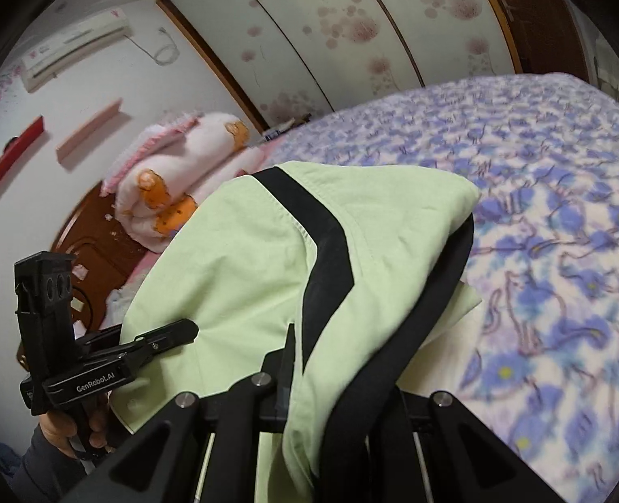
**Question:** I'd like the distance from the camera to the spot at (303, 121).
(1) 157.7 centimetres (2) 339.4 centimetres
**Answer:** 1

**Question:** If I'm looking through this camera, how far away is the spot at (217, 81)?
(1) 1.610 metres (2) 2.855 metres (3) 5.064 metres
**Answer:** 1

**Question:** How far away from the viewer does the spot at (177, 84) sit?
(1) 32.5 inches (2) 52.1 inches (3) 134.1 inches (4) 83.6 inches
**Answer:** 2

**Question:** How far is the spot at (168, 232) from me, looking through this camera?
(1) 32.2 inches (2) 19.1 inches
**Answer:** 1

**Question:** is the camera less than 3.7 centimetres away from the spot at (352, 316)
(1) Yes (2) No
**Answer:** 2

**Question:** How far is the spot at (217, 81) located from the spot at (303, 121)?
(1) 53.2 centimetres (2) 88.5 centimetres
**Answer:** 2

